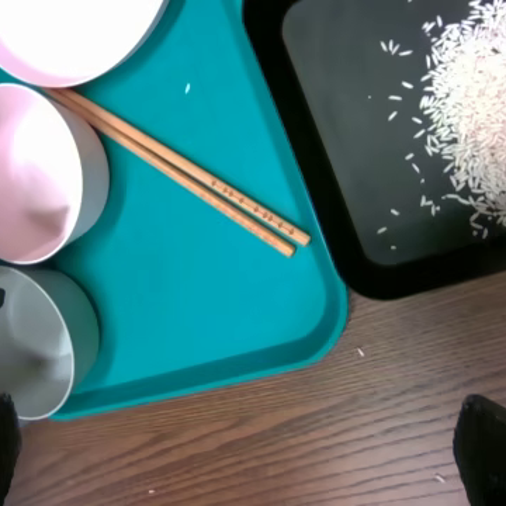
axial distance tip to the white bowl at (28, 356):
0.241 metres
side offset from the fingertips to the teal tray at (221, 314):
0.011 metres to the left
left or right from the fingertips to the white bowl at (28, 356):
left
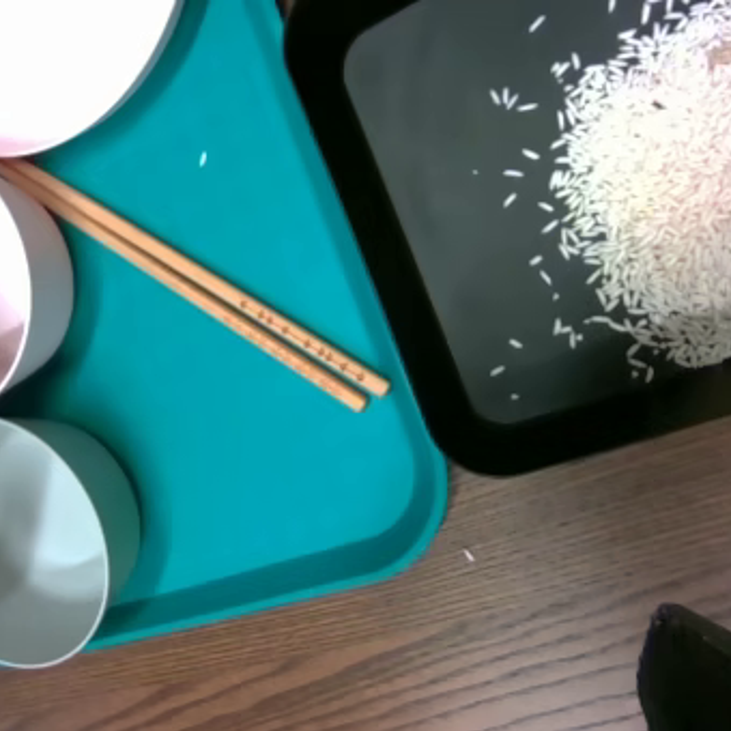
axial distance tip to the white bowl at (5, 74):
0.281 metres
side offset from the fingertips to the teal tray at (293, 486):
0.006 metres to the left
left or right from the fingertips to the white bowl at (5, 74):
left
